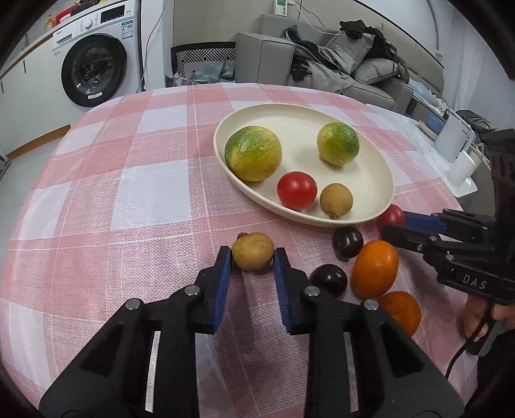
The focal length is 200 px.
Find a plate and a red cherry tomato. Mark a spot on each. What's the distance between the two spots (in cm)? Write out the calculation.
Plate: at (367, 176), depth ~ 20.2 cm
Red cherry tomato: at (297, 190), depth ~ 14.3 cm
Offset across the image ~ 10.4 cm
Depth offset = 20.2 - 14.3 = 5.9 cm
Total distance = sqrt(offset across the image**2 + depth offset**2) = sqrt(10.4**2 + 5.9**2) = 12.0 cm
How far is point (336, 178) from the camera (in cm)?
19.4
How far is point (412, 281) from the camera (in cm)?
12.6
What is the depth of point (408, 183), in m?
0.219
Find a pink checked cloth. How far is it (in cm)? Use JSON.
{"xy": [133, 205], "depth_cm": 14.9}
